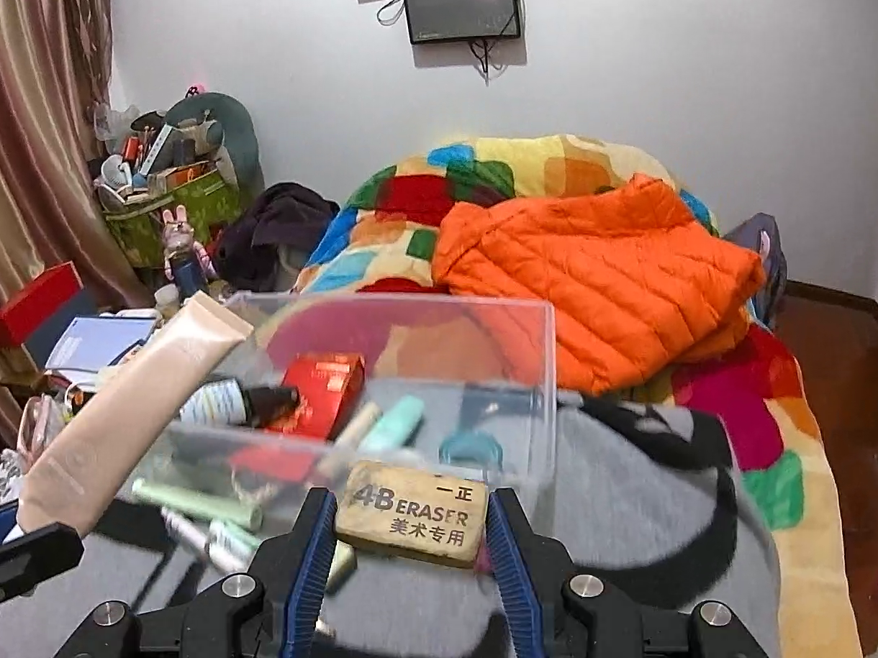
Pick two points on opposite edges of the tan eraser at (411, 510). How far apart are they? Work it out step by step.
True span ≈ 2.5 cm
Opposite edges: (404, 556), (418, 468)
Apparent span = √((418 - 404)² + (556 - 468)²) = 89 px
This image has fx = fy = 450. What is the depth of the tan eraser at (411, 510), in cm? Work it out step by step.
Distance from the camera = focal length · true span / apparent span = 450 · 2.5 / 89 = 12.6 cm
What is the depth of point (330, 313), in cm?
34.0
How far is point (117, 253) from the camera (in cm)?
162.1
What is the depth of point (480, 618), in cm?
19.7
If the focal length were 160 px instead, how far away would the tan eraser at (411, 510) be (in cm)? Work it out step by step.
Distance from the camera = focal length · true span / apparent span = 160 · 2.5 / 89 = 4.5 cm
